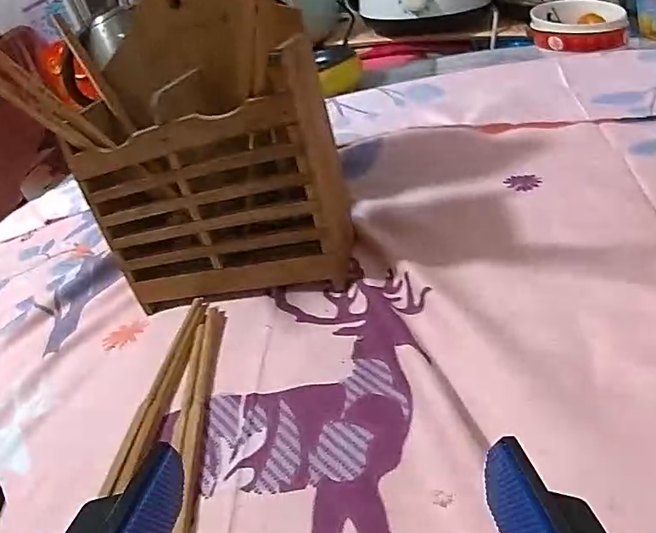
(1) Q: distance between the spot at pixel (164, 77) and the spot at pixel (224, 334), in inches? Format: JSON
Solution: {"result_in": 6.5}
(2) Which is further off, the spot at pixel (164, 77) or the spot at pixel (544, 285)? Format: JSON
Solution: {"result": "spot at pixel (164, 77)"}
(3) Not the pixel distance, the real one: how far is the spot at pixel (544, 285) from the spot at pixel (648, 494), in inches? Format: JSON
Solution: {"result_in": 4.9}
(4) The spot at pixel (224, 334) and the spot at pixel (648, 494): which is further from the camera? Format: JSON
Solution: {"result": "spot at pixel (224, 334)"}
(5) Checking: how far is the spot at pixel (591, 263) from my camera right now, in inches? Format: JSON
Solution: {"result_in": 9.9}
(6) need distance the spot at pixel (113, 173) to the spot at pixel (53, 185)
Give it in inches. Format: JSON
Solution: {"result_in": 78.8}
